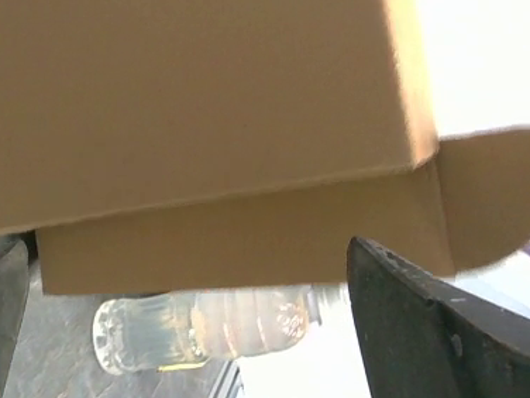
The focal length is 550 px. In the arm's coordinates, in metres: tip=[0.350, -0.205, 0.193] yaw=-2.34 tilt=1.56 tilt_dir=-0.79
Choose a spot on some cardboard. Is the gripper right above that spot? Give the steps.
Cardboard: at (138, 26)
Going straight down, the gripper lands: left of the image
Offset right in the image ≈ 0.005 m
Offset up in the image ≈ 0.123 m
Image right, in the arm's axes = (cos(yaw), sin(yaw)) = (cos(-2.34), sin(-2.34)) = (-0.696, -0.718)
Image up, in the arm's axes = (-sin(yaw), cos(yaw)) = (0.718, -0.696)
Move = offset right × image right + offset up × image up = 0.005 × (-0.696, -0.718) + 0.123 × (0.718, -0.696) = (0.085, -0.089) m
Goal = tip + move = (0.350, -0.205) + (0.085, -0.089) = (0.435, -0.294) m
Distance to move = √(0.085² + (-0.089)²) = 0.123 m
Lined up (within 0.02 m)? 0.123 ≥ 0.02, so no
